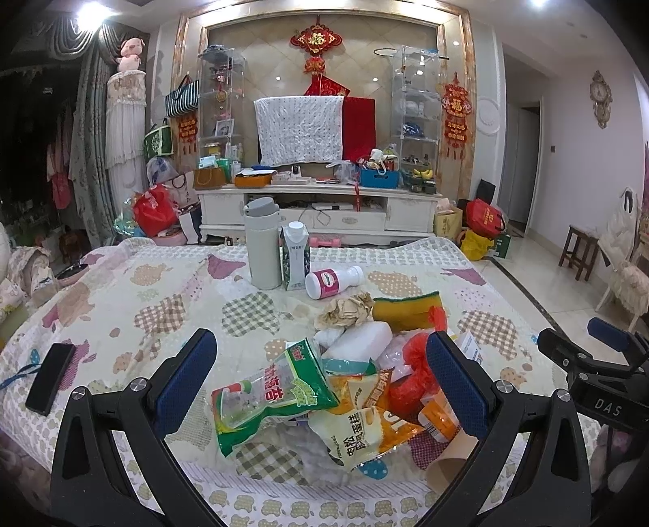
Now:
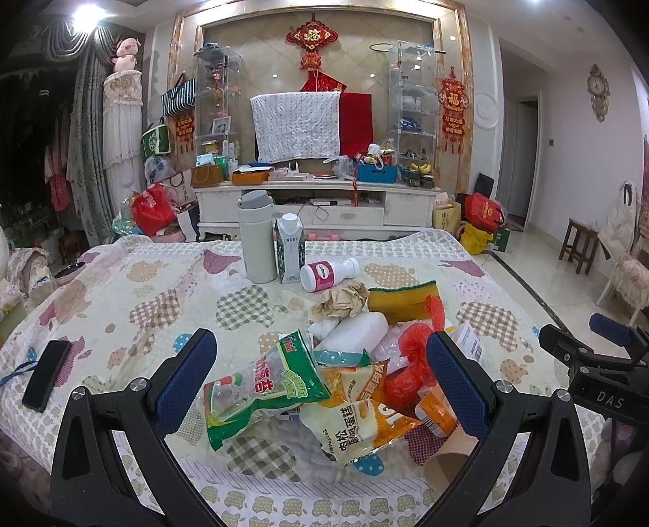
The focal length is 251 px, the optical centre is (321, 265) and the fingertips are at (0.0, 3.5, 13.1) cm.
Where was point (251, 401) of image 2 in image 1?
[261, 409]
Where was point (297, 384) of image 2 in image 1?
[307, 392]
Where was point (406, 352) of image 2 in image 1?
[410, 361]
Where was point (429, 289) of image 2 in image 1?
[433, 299]
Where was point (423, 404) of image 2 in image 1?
[426, 411]
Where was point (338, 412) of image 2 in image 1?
[346, 419]
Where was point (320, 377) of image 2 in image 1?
[328, 385]
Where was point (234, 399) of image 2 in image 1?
[243, 406]
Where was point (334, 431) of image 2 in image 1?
[342, 437]
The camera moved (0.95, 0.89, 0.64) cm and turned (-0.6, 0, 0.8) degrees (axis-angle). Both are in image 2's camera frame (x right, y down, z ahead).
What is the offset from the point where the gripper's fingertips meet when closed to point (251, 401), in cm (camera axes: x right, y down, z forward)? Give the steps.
Match in image 1: (261, 409)
Lens distortion: too large to triangulate
Depth ≈ 18.4 cm
Right of the camera ≈ -5.9 cm
Down from the camera ≈ 11.5 cm
From the fingertips = (right, down, depth) − fingertips = (-5.9, 11.5, 18.4) − (0.0, 3.5, 13.1) = (-5.9, 8.0, 5.3) cm
Would closing now pinch that exact spot? no
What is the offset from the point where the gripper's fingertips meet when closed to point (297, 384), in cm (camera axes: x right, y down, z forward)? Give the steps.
Match in image 1: (307, 392)
Lens distortion: small
Without the rotation = (307, 392) rotated by (0.6, 0, -0.8) degrees = (309, 389)
Shift in x = 309 − 297 = 12 px
Pixels from centre = 309 − 321 = -12 px
Depth = (focal length × move right − pixels from centre × move ahead) / shift = (251 × 0.95 − (-12) × 0.64) / 12 = (238.45 − (-7.68)) / 12 = 246.13 / 12 = 20.5 cm
Right of the camera ≈ -2.1 cm
Down from the camera ≈ 10.6 cm
From the fingertips = (right, down, depth) − fingertips = (-2.1, 10.6, 20.5) − (0.0, 3.5, 13.1) = (-2.1, 7.1, 7.4) cm
Would closing now pinch that exact spot? no
